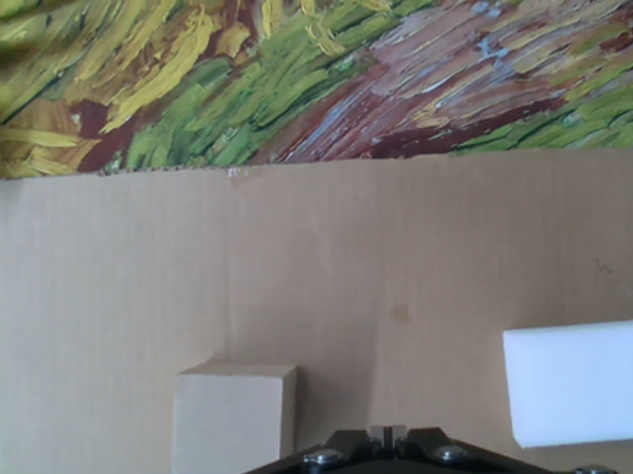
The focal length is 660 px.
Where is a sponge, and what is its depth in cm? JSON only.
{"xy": [591, 372], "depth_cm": 39.8}
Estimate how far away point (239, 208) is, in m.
0.43
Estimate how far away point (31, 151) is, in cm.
43.4
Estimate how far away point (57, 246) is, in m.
0.43
